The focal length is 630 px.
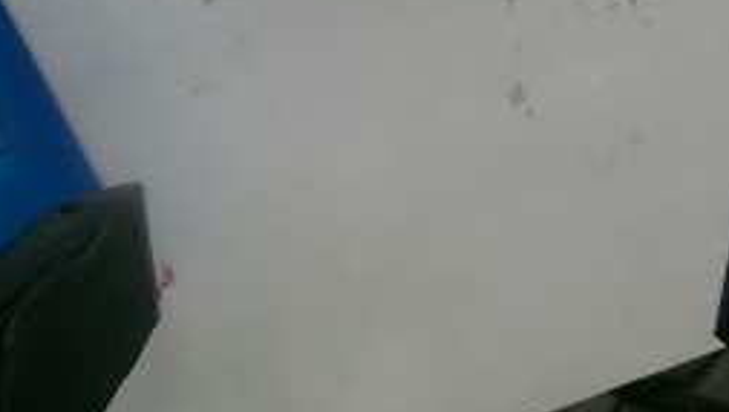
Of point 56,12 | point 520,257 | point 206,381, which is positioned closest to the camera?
point 56,12

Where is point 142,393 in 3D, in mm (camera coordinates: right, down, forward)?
(-114, 96, 327)

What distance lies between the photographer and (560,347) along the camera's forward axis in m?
0.320

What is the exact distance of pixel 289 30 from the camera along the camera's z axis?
27.2 centimetres

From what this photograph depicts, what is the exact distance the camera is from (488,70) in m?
0.277

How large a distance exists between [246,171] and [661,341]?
22.4cm

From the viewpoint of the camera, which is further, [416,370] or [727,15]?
[416,370]

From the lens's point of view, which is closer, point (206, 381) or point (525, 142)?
point (525, 142)

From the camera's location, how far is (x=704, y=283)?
30.9cm

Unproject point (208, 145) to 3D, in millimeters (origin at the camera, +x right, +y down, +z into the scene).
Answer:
(-71, -28, 288)

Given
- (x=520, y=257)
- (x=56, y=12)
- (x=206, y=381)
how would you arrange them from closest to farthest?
(x=56, y=12) → (x=520, y=257) → (x=206, y=381)

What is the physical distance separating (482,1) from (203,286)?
0.188 metres

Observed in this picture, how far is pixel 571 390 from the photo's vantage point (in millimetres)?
327

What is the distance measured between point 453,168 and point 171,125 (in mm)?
131

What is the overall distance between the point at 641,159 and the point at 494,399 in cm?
14.2

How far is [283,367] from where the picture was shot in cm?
32.3

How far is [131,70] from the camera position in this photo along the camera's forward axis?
0.911 feet

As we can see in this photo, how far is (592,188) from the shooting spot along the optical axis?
29.4cm

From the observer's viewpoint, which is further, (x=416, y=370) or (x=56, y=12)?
(x=416, y=370)

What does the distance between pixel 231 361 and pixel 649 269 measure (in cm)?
21.3

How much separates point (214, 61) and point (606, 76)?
0.176 meters

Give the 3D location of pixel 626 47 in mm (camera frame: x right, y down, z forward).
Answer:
(118, -71, 274)

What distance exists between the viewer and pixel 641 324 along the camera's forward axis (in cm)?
31.6
